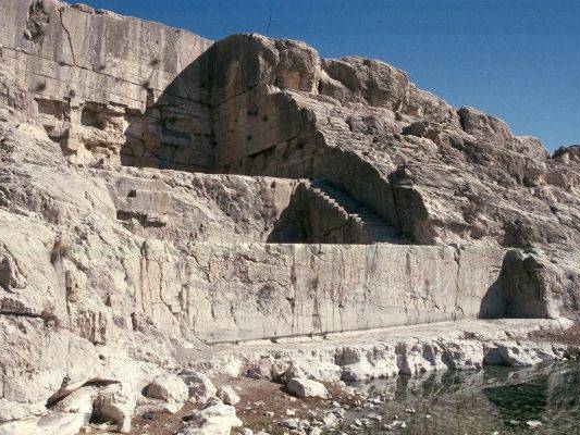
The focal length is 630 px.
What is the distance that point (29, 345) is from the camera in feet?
16.6

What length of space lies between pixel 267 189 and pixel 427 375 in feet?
18.5

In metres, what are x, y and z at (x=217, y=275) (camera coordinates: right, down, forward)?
(-0.97, 0.78, 8.46)

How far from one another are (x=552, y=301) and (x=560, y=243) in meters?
2.66

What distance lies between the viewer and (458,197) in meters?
15.0

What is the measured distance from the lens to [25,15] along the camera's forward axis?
50.1 feet

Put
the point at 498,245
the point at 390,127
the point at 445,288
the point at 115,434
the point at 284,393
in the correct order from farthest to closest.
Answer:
the point at 390,127 > the point at 498,245 > the point at 445,288 > the point at 284,393 > the point at 115,434

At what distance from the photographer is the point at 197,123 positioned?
724 inches

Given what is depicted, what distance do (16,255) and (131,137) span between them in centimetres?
1225

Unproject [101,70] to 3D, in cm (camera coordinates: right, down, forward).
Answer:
(-486, -381, 1633)

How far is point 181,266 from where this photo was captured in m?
8.10

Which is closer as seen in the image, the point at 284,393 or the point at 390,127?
the point at 284,393

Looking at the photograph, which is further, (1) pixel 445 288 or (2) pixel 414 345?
(1) pixel 445 288

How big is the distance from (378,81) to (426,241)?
798 centimetres

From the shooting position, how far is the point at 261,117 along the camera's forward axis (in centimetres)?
1734

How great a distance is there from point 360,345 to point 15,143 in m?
5.53

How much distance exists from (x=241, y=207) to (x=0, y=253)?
795cm

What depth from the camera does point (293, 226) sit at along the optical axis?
13845mm

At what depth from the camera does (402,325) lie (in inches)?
425

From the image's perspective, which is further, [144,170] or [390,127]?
[390,127]

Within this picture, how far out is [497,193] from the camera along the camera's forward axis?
645 inches

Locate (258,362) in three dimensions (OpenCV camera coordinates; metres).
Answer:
(-0.39, 1.80, 7.86)

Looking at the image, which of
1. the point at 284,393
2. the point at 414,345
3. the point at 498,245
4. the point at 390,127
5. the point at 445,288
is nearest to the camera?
the point at 284,393
